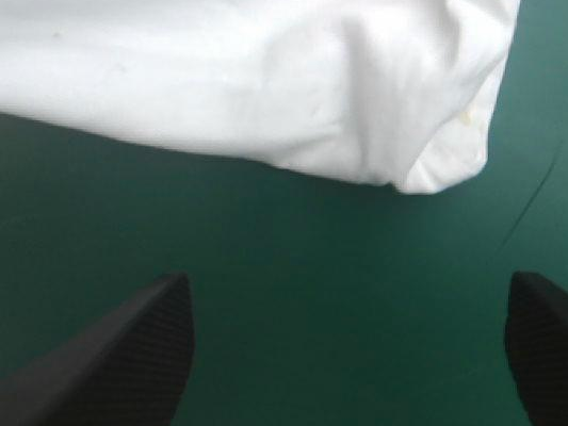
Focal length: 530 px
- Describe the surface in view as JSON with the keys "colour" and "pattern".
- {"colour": "dark green", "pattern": "plain"}
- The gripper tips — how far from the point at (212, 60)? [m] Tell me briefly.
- Roughly 0.089 metres.
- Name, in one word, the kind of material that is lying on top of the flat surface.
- Fabric
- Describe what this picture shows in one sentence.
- A piece of white fabric with a folded edge lies on a dark green surface, with two dark gripper fingertips visible at the bottom corners.
